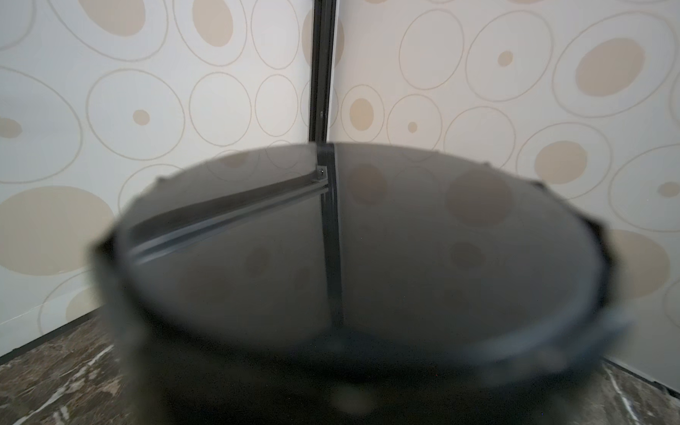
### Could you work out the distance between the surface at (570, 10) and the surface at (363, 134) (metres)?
0.328 metres

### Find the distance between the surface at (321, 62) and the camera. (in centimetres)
49.5 centimetres

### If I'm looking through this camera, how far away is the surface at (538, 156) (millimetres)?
365 millimetres

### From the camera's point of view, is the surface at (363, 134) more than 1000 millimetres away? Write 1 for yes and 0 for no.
0

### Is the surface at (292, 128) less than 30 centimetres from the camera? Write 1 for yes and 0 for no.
0

